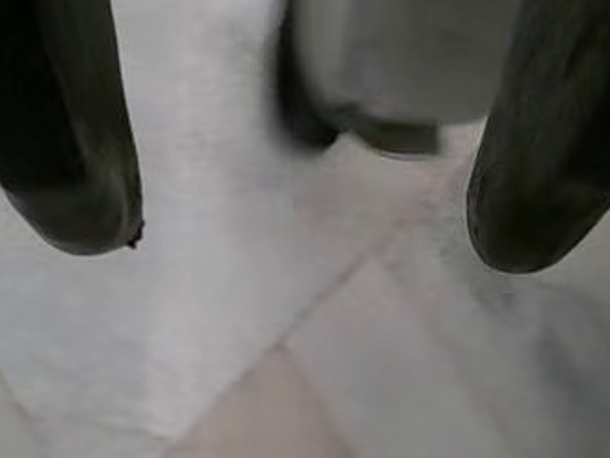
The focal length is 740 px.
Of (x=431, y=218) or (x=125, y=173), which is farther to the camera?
(x=431, y=218)

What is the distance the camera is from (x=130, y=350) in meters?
0.601

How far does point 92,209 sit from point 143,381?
1.777 ft

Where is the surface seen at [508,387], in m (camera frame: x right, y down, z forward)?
(0.173, 0.135, 0.626)

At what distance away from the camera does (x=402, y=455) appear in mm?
617

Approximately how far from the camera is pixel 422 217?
24.60 inches

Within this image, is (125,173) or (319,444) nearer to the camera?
(125,173)

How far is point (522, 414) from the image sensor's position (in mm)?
626

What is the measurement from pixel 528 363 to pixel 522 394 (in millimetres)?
27

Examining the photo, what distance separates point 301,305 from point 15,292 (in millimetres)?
232

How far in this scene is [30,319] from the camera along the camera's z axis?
59.6 cm

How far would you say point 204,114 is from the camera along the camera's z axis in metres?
0.611

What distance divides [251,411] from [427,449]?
0.152 m

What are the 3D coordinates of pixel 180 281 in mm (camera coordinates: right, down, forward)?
(-101, 43, 607)

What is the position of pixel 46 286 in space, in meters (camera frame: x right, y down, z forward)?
(-0.209, 0.047, 0.599)

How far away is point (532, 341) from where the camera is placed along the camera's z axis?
2.063ft

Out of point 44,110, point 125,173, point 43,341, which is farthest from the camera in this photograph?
point 43,341

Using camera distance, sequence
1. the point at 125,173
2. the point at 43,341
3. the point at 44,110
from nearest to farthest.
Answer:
the point at 44,110, the point at 125,173, the point at 43,341

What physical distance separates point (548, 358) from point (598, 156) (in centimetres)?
59.6

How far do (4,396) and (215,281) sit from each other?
0.194m

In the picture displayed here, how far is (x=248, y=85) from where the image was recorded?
2.008ft

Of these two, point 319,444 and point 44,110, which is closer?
point 44,110

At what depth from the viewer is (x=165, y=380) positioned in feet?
1.977
